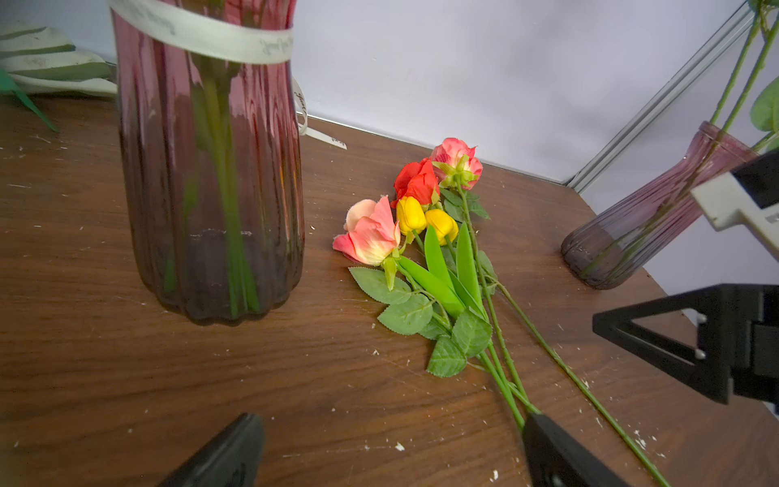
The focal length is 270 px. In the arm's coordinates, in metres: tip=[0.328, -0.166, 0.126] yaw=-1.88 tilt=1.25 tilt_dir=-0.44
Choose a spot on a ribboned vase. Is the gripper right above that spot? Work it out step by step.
Ribboned vase: pixel (210, 168)
Spot straight below the gripper: (323, 472)
Error right in the picture ≈ -0.090 m
Error up in the picture ≈ 0.084 m
Picture right, in the arm's axes = (cos(yaw), sin(yaw)) = (cos(-1.88), sin(-1.88)) = (-0.304, -0.953)
Picture up, in the arm's axes = (-sin(yaw), cos(yaw)) = (0.953, -0.304)
Move = error right · picture right + error up · picture up = -0.090 · (-0.304, -0.953) + 0.084 · (0.953, -0.304) = (0.107, 0.060) m
Target = tip + move = (0.328, -0.166) + (0.107, 0.060) = (0.435, -0.106) m
Length of the move = √(0.107² + 0.060²) = 0.123 m
Lined up (within 0.02 m)? 0.123 ≥ 0.02, so no
